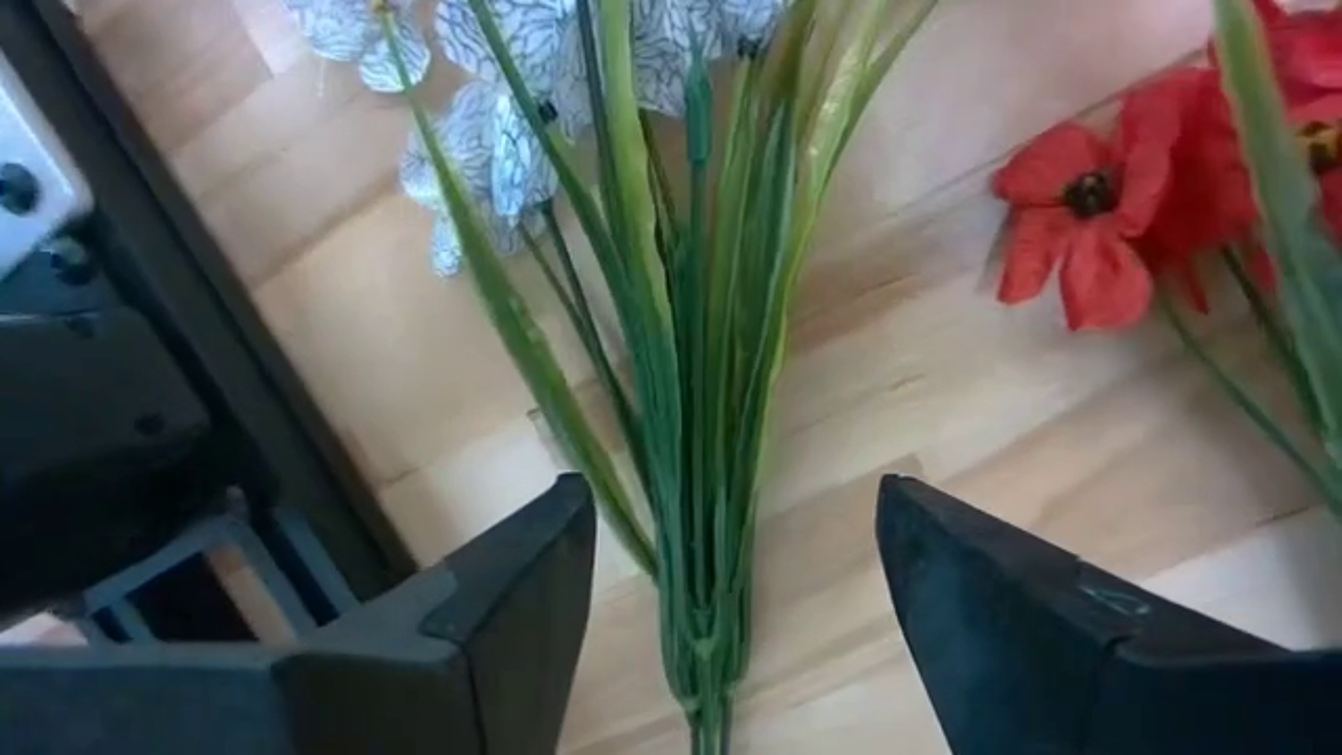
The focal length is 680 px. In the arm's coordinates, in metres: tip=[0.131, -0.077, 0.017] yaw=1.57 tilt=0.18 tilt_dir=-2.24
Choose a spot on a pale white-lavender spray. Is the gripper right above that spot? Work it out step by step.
Pale white-lavender spray: pixel (672, 378)
Where the gripper would land: (746, 456)
Gap right in the picture ≈ -0.014 m
Gap up in the picture ≈ 0.015 m
Picture right, in the arm's axes = (cos(yaw), sin(yaw)) = (cos(1.57), sin(1.57)) = (0.001, 1.000)
Picture up, in the arm's axes = (-sin(yaw), cos(yaw)) = (-1.000, 0.001)
Move = gap right * picture right + gap up * picture up = -0.014 * (0.001, 1.000) + 0.015 * (-1.000, 0.001) = (-0.015, -0.014) m
New position = tip + move = (0.131, -0.077) + (-0.015, -0.014) = (0.116, -0.091) m
Length of the move = sqrt((-0.015)^2 + (-0.014)^2) = 0.021 m
Lined up (within 0.02 m)? 0.021 >= 0.02, so no
